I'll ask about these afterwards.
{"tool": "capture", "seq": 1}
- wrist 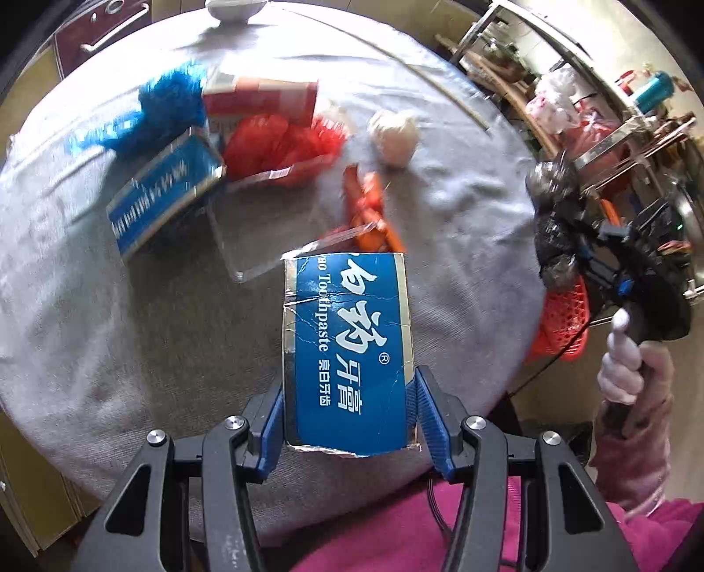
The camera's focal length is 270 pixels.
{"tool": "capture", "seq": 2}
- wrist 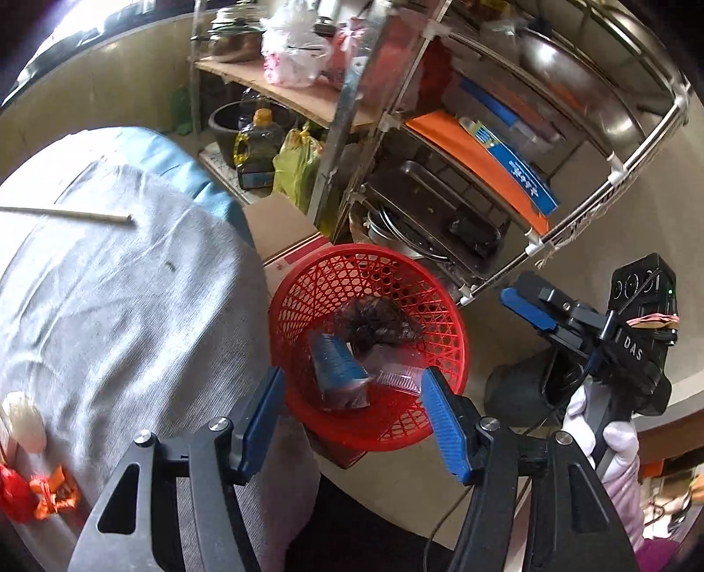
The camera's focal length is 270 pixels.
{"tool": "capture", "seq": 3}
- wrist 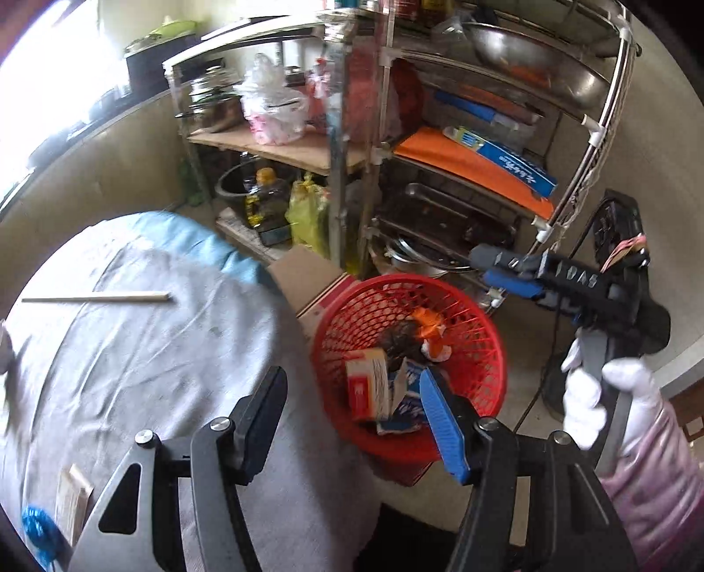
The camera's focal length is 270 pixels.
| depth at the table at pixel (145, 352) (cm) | 23.0 |
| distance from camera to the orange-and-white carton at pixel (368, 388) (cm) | 31.1 |
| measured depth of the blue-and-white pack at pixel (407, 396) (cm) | 32.4 |
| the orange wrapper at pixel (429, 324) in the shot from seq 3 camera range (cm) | 39.7 |
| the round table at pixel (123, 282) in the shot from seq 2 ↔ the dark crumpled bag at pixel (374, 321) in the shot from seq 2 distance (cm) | 31.2 |
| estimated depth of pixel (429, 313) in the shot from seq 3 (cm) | 39.4 |
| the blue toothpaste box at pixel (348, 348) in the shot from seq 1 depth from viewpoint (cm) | 10.3 |
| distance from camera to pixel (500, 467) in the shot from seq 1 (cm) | 5.4 |
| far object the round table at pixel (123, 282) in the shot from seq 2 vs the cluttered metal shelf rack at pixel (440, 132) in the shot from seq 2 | cluttered metal shelf rack |
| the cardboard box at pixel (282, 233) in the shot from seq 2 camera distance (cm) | 46.1 |
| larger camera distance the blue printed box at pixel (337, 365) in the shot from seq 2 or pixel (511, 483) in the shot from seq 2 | blue printed box at pixel (337, 365) in the shot from seq 2 |
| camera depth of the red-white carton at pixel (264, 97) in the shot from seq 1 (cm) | 13.1 |
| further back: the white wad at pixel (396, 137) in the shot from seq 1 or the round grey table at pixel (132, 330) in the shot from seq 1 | white wad |
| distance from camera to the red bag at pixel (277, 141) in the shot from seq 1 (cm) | 14.2 |
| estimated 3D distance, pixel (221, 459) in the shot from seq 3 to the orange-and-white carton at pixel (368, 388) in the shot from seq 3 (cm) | 26.3 |
